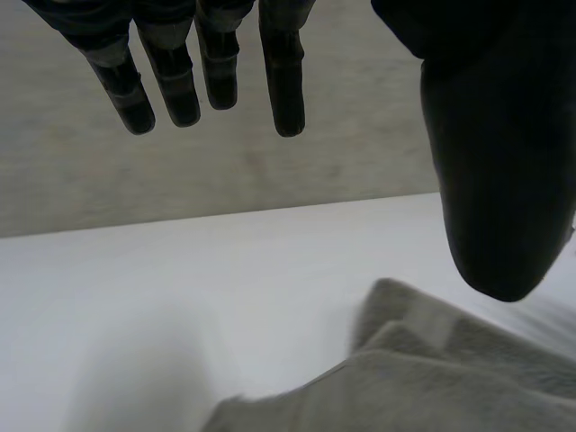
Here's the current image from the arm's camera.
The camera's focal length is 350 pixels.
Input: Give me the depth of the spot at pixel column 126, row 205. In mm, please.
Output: 637
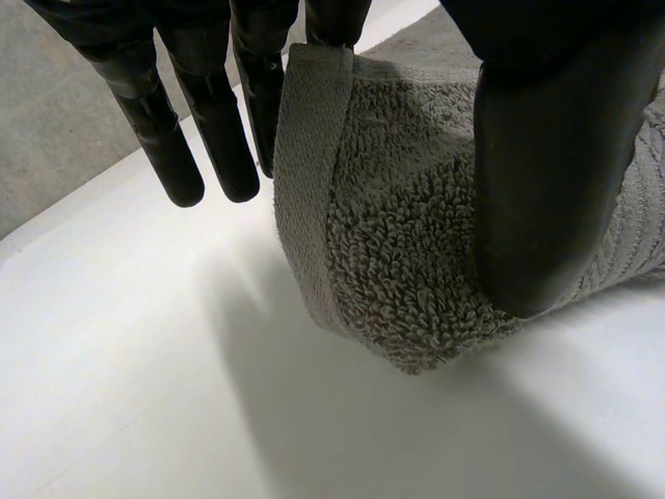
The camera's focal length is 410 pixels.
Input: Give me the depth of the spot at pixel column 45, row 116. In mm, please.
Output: 545
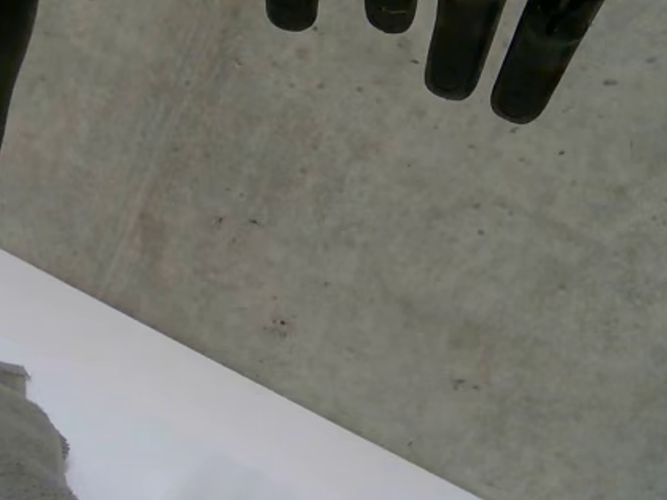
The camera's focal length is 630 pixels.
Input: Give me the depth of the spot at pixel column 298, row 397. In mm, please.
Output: 716
